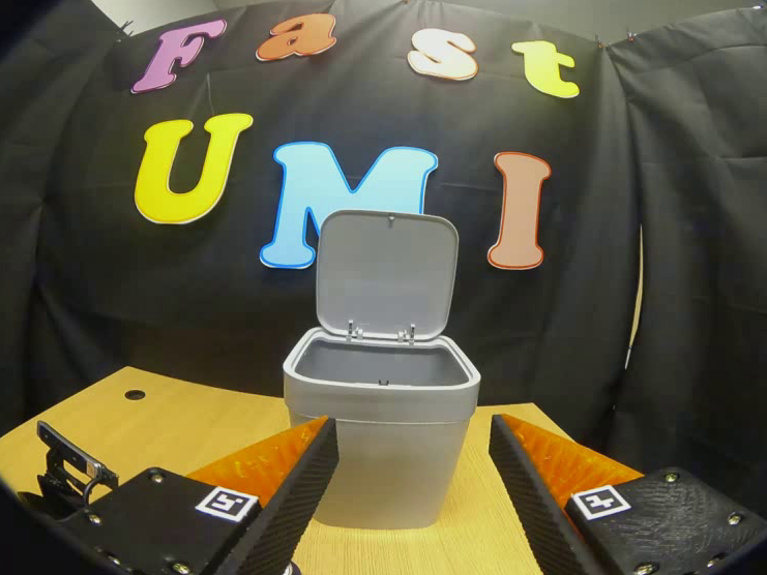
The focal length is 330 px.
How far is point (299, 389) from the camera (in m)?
0.264
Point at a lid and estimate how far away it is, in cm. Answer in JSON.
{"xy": [385, 274], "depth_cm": 45.3}
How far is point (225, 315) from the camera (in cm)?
63.8
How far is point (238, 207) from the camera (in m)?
0.609
